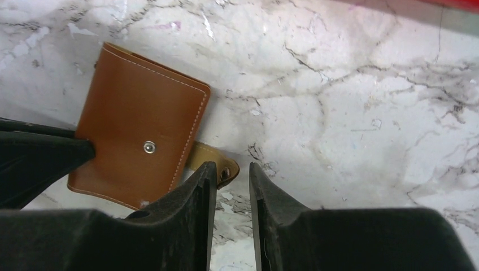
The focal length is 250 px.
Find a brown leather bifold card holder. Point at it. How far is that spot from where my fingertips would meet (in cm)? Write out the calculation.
Where the fingertips would meet: at (232, 168), depth: about 14.9 cm
Brown leather bifold card holder: at (145, 104), depth: about 15.4 cm
Forward = object depth - fingertip depth = 15.4 - 14.9 = 0.5 cm
Right of the fingertips: about -5.5 cm
Down from the fingertips: about -4.0 cm
Straight-line distance = sqrt(forward^2 + right^2 + down^2) = sqrt(0.5^2 + (-5.5)^2 + (-4.0)^2) = 6.8 cm
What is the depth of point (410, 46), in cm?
15.2
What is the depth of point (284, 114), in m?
0.168
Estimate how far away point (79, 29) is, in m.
0.161
